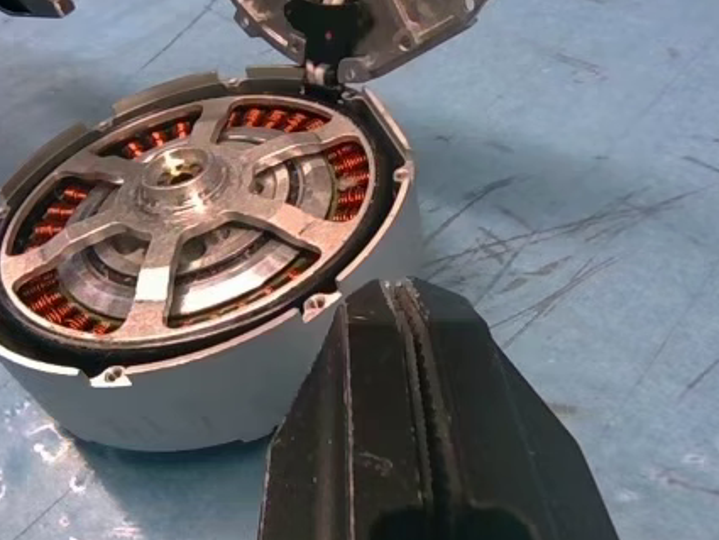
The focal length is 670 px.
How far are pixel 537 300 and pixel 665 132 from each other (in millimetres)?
66

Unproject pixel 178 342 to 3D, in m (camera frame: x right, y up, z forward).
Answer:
(-0.031, -0.012, 0.112)

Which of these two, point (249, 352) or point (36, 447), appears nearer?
point (249, 352)

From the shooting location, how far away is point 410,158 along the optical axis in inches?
5.23

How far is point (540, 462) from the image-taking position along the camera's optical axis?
0.218 feet

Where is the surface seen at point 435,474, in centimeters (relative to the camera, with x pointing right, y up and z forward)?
(0.7, -1.9, 6.4)

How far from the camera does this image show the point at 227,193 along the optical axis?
0.442 feet

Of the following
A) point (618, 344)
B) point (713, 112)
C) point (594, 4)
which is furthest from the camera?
point (594, 4)

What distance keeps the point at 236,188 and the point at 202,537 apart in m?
0.066

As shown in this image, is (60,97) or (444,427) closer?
(444,427)

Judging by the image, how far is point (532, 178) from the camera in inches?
6.75

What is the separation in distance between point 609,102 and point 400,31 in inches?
3.09

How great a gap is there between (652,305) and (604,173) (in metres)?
0.042

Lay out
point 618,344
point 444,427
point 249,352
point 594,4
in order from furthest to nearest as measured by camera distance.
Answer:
point 594,4 → point 618,344 → point 249,352 → point 444,427

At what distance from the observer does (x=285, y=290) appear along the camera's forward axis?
11.7 cm

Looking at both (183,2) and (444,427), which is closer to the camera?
(444,427)

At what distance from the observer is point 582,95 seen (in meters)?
0.192

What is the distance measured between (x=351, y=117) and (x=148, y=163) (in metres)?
0.047

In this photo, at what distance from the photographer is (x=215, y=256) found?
12.7 centimetres

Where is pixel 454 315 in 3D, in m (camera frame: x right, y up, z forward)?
(0.011, -0.005, 0.082)

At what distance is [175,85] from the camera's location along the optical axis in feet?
0.553

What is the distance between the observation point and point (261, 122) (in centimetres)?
15.8

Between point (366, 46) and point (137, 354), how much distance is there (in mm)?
84
